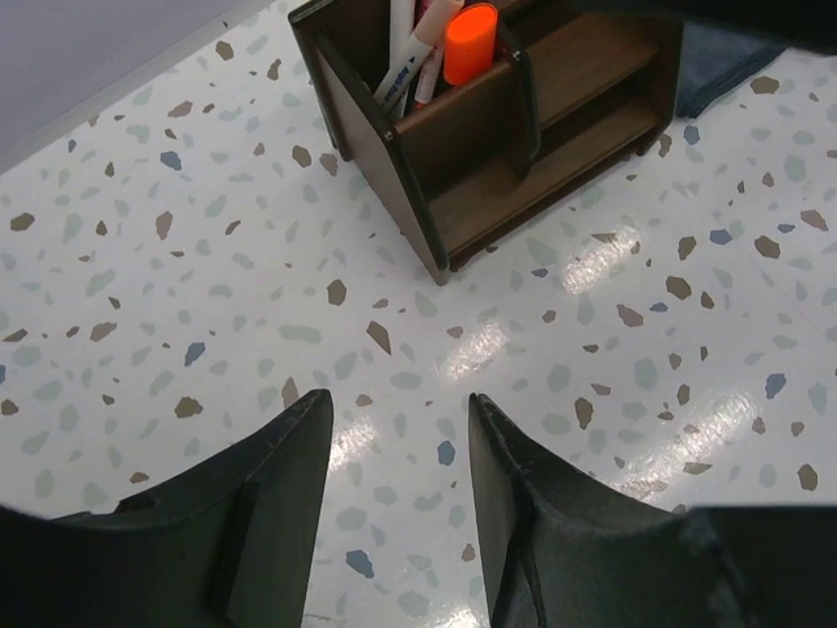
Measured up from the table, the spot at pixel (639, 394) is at 0 in.
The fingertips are 8 in off the table.
